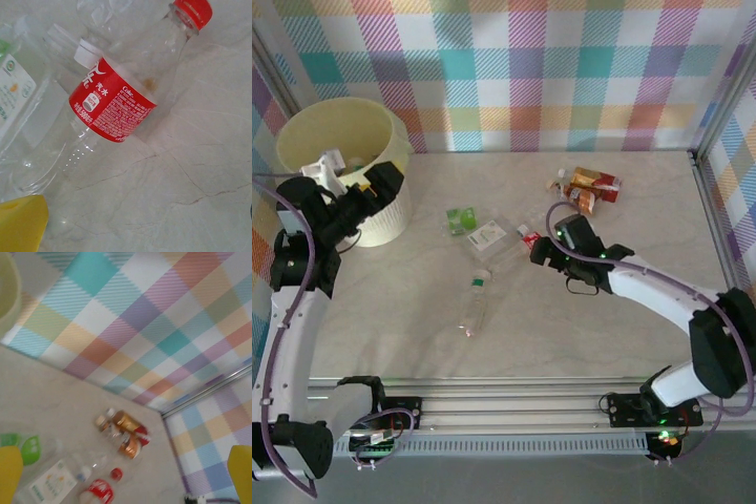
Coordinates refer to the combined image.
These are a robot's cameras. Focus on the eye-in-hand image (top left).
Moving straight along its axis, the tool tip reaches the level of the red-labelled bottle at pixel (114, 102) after 7.6 cm.
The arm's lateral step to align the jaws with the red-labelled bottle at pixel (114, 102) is 2.5 cm to the left.
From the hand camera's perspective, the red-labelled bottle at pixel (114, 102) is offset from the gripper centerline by 2.1 cm up.
